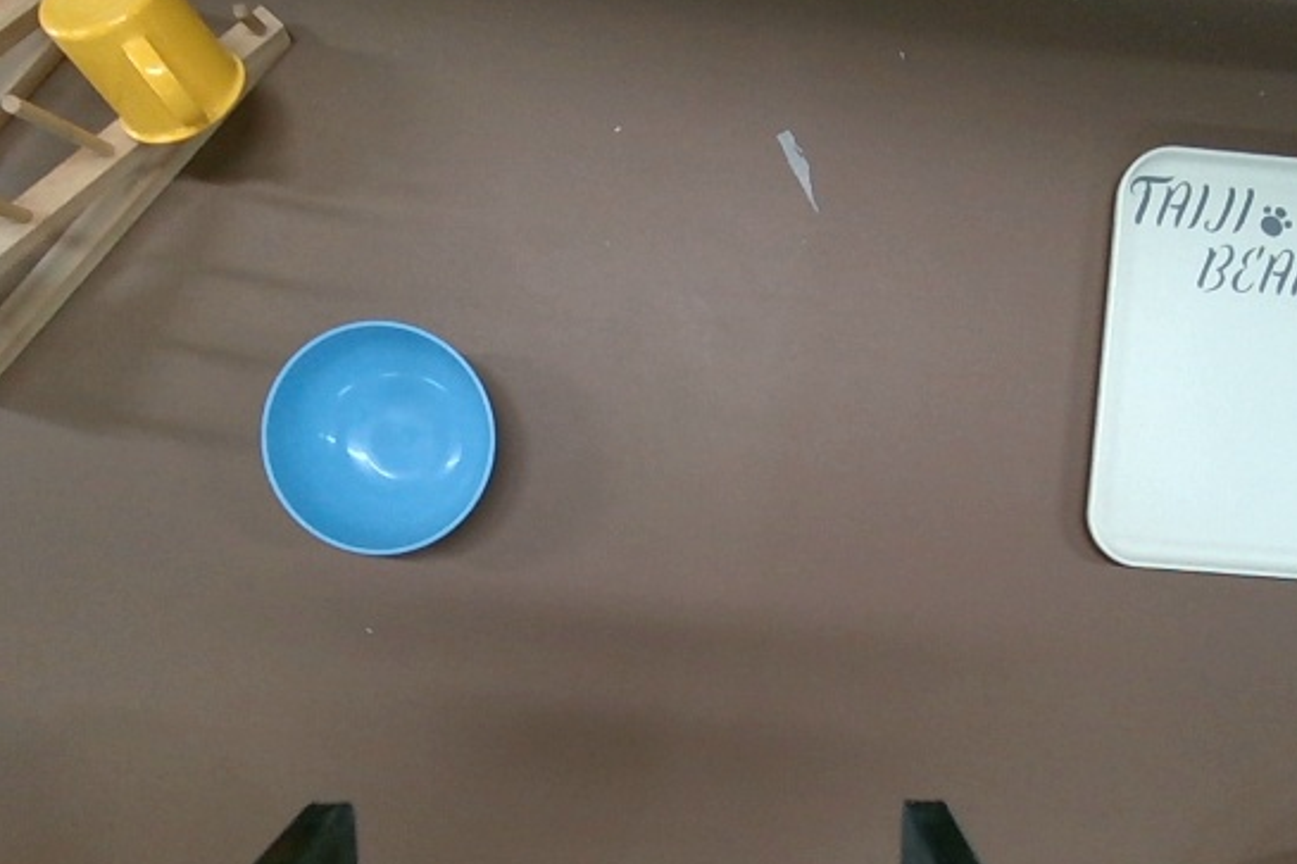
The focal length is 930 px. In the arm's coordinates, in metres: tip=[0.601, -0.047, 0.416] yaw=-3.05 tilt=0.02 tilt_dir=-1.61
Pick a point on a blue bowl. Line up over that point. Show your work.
Blue bowl: at (379, 439)
Spot straight below the gripper: (674, 526)
Gap right in the image ~ -0.180 m
Gap up in the image ~ 0.059 m
Image right, in the arm's axes = (cos(yaw), sin(yaw)) = (cos(-3.05), sin(-3.05)) = (-0.996, -0.091)
Image up, in the arm's axes = (-sin(yaw), cos(yaw)) = (0.091, -0.996)
Move = gap right * image right + gap up * image up = -0.180 * (-0.996, -0.091) + 0.059 * (0.091, -0.996) = (0.185, -0.042) m
Goal = tip + move = (0.601, -0.047) + (0.185, -0.042) = (0.786, -0.089) m
Distance to move = sqrt(0.185**2 + (-0.042)**2) = 0.190 m
Already lined up (within 0.02 m)? 0.190 >= 0.02, so no
